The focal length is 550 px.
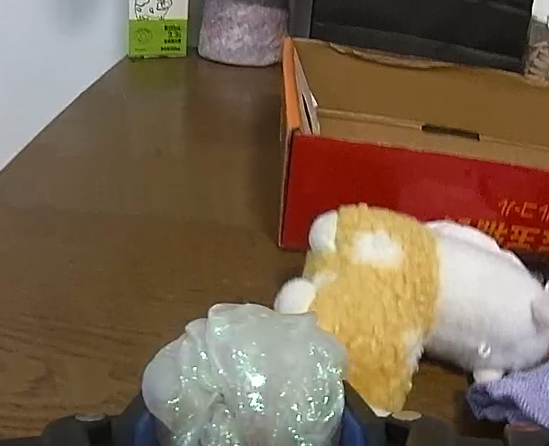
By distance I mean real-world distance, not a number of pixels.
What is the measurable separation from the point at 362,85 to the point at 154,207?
9.46 inches

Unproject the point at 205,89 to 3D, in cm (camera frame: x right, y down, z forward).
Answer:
(-6.9, -13.7, 54.7)

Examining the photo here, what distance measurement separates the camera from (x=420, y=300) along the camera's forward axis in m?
0.211

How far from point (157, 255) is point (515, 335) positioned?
0.188 metres

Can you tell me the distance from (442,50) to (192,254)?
0.448 metres

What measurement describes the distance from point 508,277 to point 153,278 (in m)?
0.174

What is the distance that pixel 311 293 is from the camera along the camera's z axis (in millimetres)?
192

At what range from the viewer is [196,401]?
12.0 cm

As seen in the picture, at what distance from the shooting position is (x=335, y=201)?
28.8 centimetres

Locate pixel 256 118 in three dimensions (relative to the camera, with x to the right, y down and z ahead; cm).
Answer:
(-1.6, -9.3, 48.3)

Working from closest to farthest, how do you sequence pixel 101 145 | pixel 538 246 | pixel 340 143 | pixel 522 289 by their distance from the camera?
pixel 522 289, pixel 340 143, pixel 538 246, pixel 101 145

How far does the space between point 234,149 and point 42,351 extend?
239 millimetres

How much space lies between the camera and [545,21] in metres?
0.569

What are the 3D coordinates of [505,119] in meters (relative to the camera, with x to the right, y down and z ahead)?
(0.223, -0.102, 0.490)

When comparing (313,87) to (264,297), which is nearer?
(264,297)

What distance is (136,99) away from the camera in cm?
50.7

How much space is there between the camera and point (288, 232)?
11.80 inches

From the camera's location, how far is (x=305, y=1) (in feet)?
2.123

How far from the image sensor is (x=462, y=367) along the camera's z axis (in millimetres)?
238

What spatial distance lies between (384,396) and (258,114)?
1.163 feet

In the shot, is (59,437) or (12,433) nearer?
(59,437)

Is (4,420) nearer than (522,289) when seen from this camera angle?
Yes

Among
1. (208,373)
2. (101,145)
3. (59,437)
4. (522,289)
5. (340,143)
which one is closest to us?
(59,437)
